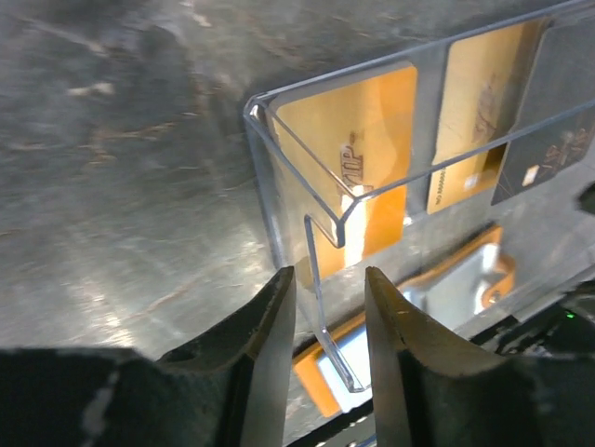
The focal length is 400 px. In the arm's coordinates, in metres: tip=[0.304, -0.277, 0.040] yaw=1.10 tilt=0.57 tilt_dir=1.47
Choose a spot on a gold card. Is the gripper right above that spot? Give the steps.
Gold card: pixel (489, 60)
Going straight down, the gripper lands at: (292, 227)
Offset right in the picture: about 0.097 m
Offset up in the picture: about 0.055 m
Picture right, in the arm's axes = (cos(yaw), sin(yaw)) = (cos(1.10), sin(1.10)) = (0.454, 0.891)
Picture up, in the arm's axes = (-sin(yaw), cos(yaw)) = (-0.891, 0.454)
Move = offset right * picture right + offset up * picture up = 0.097 * (0.454, 0.891) + 0.055 * (-0.891, 0.454) = (-0.005, 0.111) m
Target = tip + move = (0.304, -0.277) + (-0.005, 0.111) = (0.299, -0.166) m
Distance to move = sqrt((-0.005)^2 + 0.111^2) = 0.111 m
Lined up (within 0.02 m)? 0.111 >= 0.02, so no
